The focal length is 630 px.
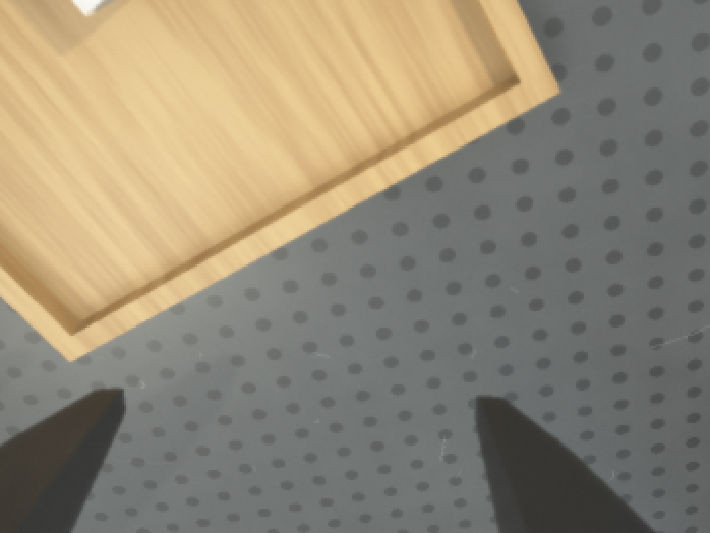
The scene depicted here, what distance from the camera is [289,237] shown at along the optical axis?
18.9cm

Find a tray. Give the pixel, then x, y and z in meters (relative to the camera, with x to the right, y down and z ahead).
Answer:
(153,96), at (-0.057, -0.048, 0.171)

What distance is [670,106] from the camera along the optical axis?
180 millimetres

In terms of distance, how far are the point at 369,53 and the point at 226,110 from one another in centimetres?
4.3

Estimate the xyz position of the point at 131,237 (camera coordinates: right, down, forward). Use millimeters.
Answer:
(-70, -10, 196)

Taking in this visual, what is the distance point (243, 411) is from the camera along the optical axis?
24.1 cm

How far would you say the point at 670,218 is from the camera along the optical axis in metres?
0.200

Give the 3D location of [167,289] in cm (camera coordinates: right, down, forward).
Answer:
(-5.9, 0.7, 19.8)

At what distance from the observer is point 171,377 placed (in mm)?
231

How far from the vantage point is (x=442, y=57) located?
167 mm

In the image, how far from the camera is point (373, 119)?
0.578ft

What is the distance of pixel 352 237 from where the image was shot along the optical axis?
7.92 inches
